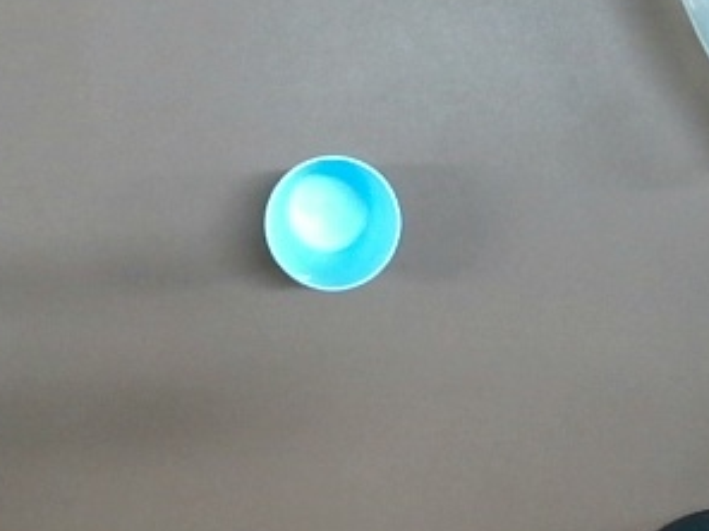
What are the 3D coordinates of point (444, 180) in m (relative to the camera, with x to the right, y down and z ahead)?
(0.057, -0.055, 0.609)

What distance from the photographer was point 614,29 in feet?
1.970

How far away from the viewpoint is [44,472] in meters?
0.621

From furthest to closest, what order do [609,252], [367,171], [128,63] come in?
[609,252]
[128,63]
[367,171]

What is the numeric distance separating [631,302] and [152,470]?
34.1cm

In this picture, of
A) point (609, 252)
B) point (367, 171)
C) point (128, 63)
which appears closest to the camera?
point (367, 171)

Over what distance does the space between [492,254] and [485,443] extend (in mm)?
130

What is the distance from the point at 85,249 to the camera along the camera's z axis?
600 mm

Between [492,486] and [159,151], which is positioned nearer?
[159,151]

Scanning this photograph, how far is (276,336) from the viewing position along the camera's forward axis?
61.8 centimetres

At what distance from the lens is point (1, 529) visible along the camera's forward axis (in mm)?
626

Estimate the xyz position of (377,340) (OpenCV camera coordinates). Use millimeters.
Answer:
(14, 50, 623)

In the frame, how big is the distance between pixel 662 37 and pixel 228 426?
378 mm

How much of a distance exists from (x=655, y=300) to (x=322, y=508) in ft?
0.865

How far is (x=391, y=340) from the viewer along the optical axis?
2.045 ft

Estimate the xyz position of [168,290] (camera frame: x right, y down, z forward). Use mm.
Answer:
(-124, 17, 608)

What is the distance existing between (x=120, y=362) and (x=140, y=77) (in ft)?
0.619

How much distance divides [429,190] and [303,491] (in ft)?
0.730

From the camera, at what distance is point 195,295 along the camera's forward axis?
2.000 ft

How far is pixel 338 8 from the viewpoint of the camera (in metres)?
0.588

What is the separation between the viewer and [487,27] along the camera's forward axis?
595mm

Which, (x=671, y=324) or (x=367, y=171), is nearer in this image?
(x=367, y=171)
